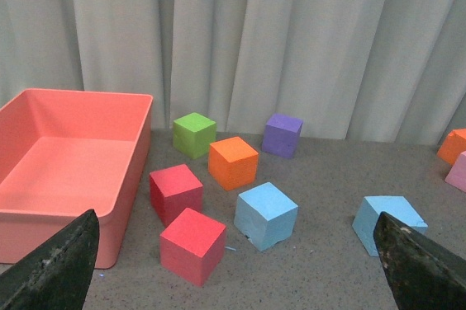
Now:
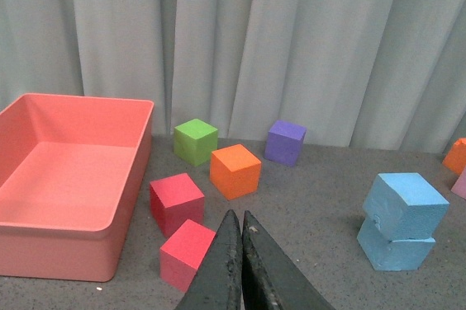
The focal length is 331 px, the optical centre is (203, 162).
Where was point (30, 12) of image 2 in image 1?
[31, 9]
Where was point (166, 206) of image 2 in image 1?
[166, 195]
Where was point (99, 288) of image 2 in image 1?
[101, 275]
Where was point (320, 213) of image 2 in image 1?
[317, 202]
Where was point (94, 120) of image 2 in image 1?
[94, 115]
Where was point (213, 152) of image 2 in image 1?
[211, 145]
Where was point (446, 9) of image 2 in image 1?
[438, 2]
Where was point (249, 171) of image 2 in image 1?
[246, 163]
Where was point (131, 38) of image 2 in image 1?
[130, 33]
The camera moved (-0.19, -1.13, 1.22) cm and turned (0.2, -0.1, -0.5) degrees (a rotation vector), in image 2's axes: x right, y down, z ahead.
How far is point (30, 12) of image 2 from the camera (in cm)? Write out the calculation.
Same point in image 1: (31, 9)
Lens distortion: small
Corrected for the turn = (31, 9) rotated by (-0.2, 0.1, 0.5) degrees = (33, 9)
Disparity in x = 33 - 30 = 3 px, too small to triangulate
Depth ≈ 58.0 cm
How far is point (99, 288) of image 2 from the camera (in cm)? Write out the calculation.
Same point in image 1: (101, 275)
Lens distortion: small
Corrected for the turn = (101, 275) rotated by (-0.2, 0.1, 0.5) degrees = (101, 275)
Disparity in y = 275 - 288 = -13 px
Pixels from centre = 275 - 162 = 113 px
Depth = (focal length × move down - pixels from centre × move ahead) / disparity = (331 × (-1.13) - 113 × 1.22) / (-13) = (-374.03 - 137.86) / (-13) = -511.89 / (-13) = 39.4 cm
